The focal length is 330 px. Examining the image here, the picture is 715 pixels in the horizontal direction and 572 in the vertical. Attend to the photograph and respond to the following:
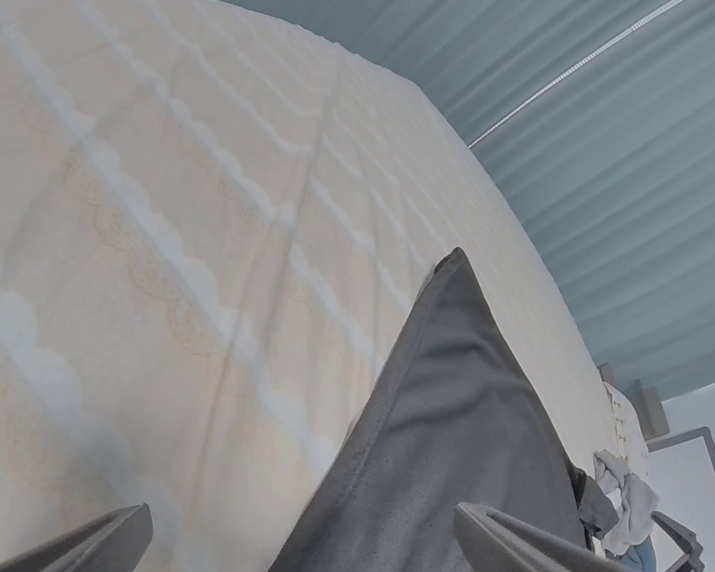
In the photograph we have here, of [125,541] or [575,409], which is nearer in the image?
[125,541]

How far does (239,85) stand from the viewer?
0.867 ft

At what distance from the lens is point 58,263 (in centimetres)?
9.8

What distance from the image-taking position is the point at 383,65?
142.3cm

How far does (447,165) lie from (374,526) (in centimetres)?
68.5

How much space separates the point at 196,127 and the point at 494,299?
413 millimetres

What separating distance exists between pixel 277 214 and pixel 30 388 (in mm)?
163

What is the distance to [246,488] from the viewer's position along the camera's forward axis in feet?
0.36

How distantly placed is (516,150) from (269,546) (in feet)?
5.35

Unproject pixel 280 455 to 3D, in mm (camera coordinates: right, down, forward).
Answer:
(-33, 73, 128)

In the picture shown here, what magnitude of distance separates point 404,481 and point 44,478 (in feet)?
0.57

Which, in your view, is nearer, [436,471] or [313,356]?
[313,356]

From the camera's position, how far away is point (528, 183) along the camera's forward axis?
1.42 metres

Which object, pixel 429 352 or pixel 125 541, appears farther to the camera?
pixel 429 352

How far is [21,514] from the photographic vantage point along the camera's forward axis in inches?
2.01

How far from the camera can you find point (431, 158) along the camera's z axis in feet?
1.99

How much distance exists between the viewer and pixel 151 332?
114mm

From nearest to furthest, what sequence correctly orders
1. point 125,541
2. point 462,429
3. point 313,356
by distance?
point 125,541
point 313,356
point 462,429

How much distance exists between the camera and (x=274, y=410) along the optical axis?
0.14 metres

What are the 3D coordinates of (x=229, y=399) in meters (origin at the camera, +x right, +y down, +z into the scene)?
(-0.053, 0.046, 0.124)

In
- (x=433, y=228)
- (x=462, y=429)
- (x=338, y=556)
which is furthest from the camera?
(x=433, y=228)

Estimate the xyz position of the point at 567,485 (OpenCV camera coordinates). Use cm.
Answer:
(30.9, 26.0, 37.8)

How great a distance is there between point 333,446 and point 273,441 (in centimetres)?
3.6
